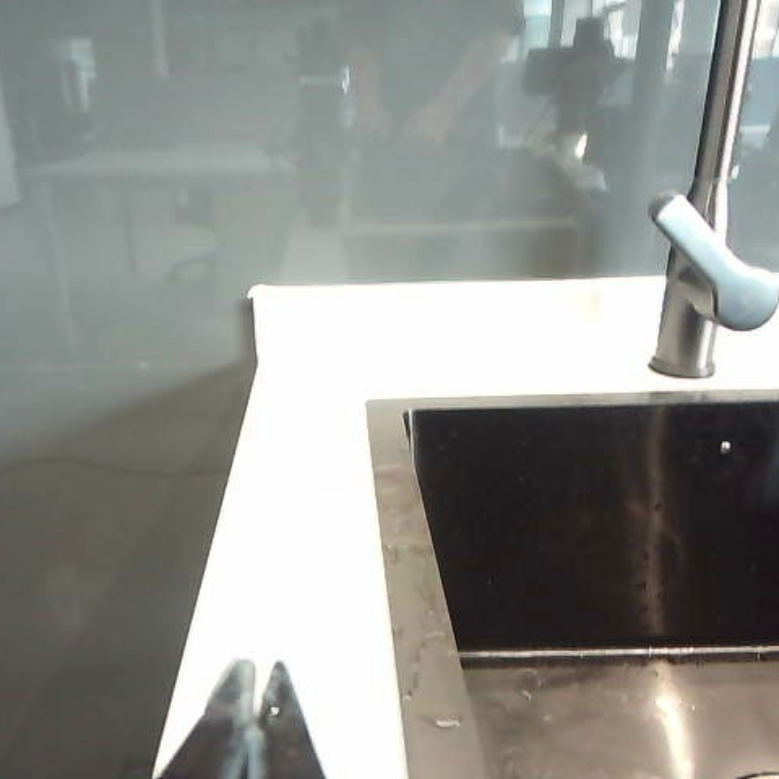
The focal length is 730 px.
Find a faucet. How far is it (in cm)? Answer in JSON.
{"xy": [713, 291], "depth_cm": 48.1}
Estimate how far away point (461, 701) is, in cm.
25.1
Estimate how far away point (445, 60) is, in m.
0.56
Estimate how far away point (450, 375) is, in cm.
57.5
